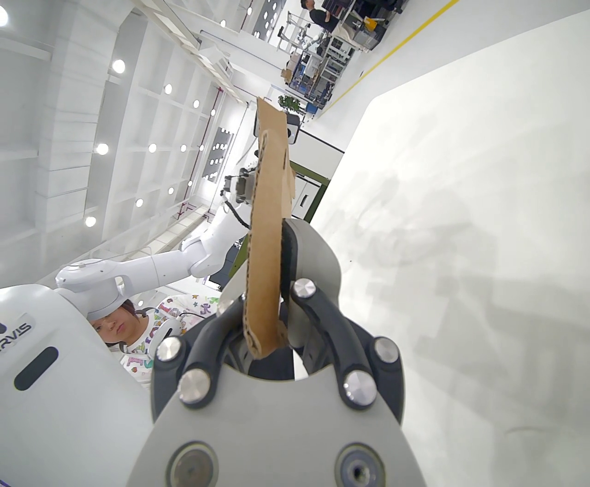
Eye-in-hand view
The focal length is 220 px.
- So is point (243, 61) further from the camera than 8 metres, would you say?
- no
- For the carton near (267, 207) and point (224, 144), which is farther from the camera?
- point (224, 144)
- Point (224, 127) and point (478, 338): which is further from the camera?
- point (224, 127)
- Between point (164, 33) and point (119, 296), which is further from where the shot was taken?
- point (164, 33)
